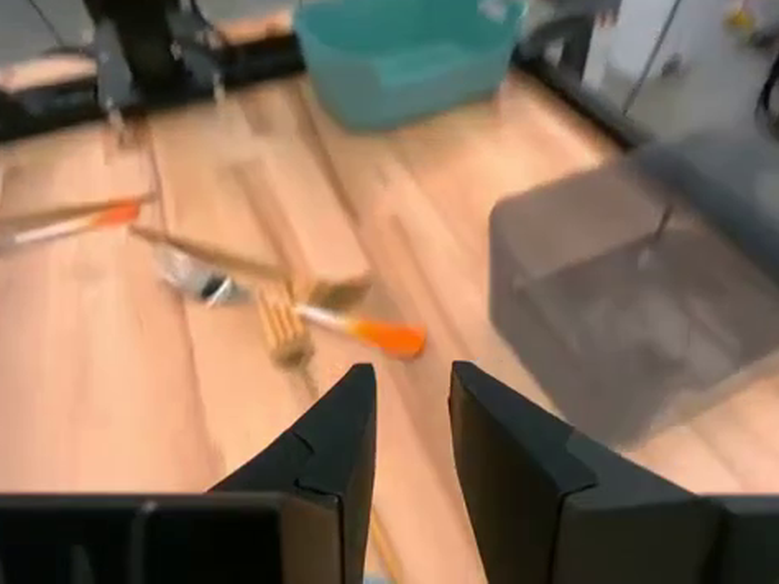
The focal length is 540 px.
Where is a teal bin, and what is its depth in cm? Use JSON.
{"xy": [406, 50], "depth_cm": 59.5}
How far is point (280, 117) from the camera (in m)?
0.53
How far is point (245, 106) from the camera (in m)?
0.55
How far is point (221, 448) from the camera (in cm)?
30.4
